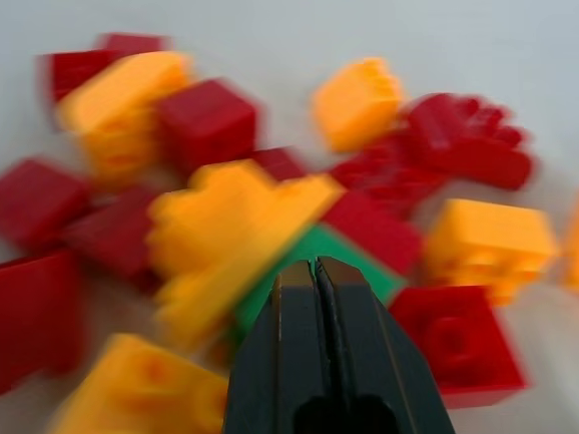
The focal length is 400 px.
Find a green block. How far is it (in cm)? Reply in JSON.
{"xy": [321, 241], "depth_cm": 11.5}
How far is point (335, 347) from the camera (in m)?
0.066
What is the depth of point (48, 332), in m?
0.106
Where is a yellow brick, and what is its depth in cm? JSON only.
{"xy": [356, 105], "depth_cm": 16.4}
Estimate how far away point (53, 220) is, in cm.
12.4
